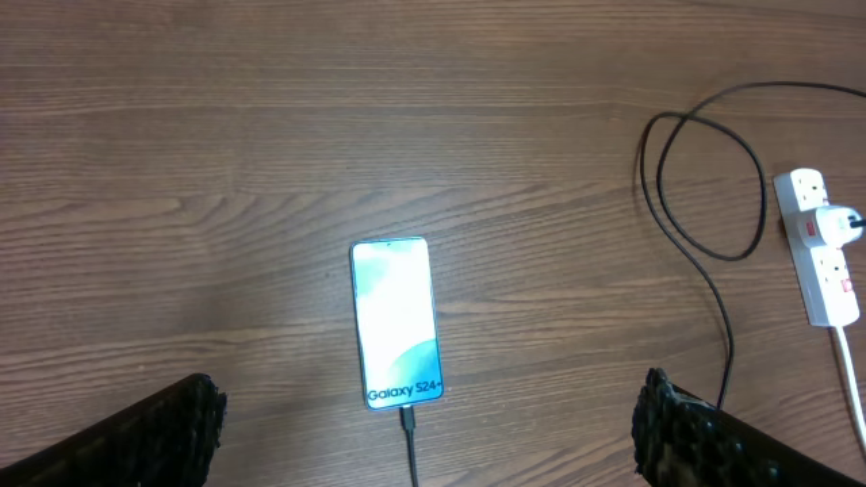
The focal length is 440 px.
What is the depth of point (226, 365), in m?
0.386
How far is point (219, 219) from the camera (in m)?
0.404
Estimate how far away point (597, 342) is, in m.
0.485
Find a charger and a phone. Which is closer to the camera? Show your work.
Charger: pixel (830, 226), depth ≈ 53.3 cm
Phone: pixel (394, 322), depth ≈ 42.2 cm
Comparison: 42.2 < 53.3
Answer: phone
